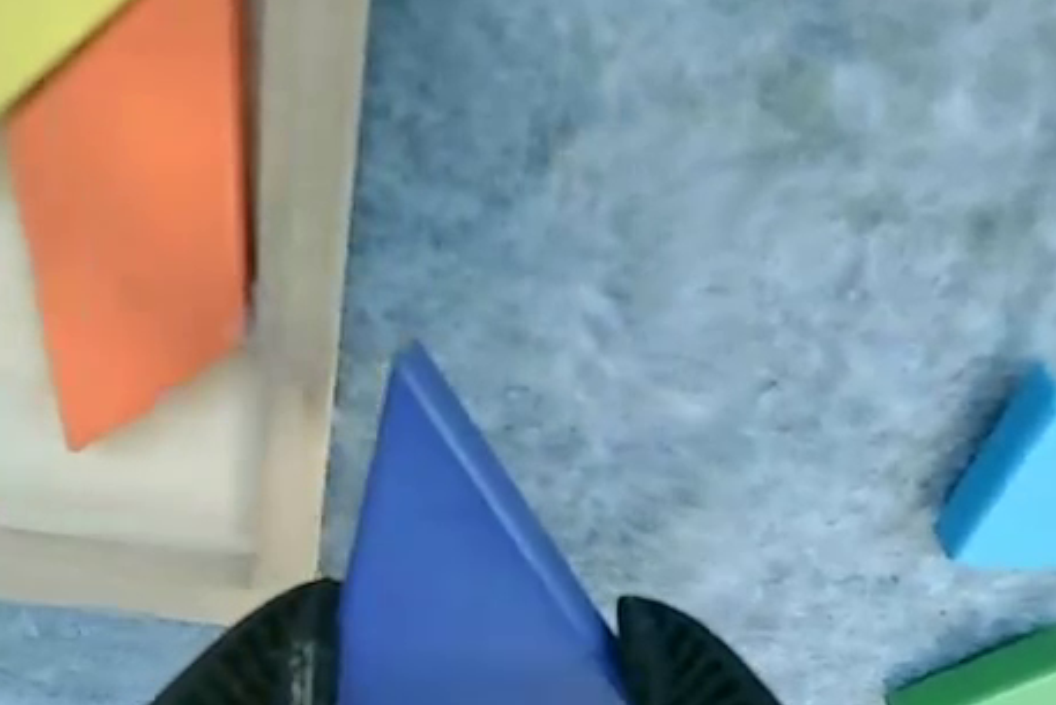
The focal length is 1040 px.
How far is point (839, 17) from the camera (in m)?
0.113
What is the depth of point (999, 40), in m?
0.115
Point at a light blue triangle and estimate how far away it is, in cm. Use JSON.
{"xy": [1040, 488], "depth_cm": 14.8}
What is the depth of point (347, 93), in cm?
11.3
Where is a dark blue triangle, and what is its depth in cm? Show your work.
Location: (444, 609)
Edges: (341, 600), (615, 655)
Apparent span = √((615 - 341)² + (655 - 600)²) = 279 px
Real span ≈ 3.1 cm
Distance = focal length · real span / apparent span = 1040 · 3.1 / 279 = 11.6 cm
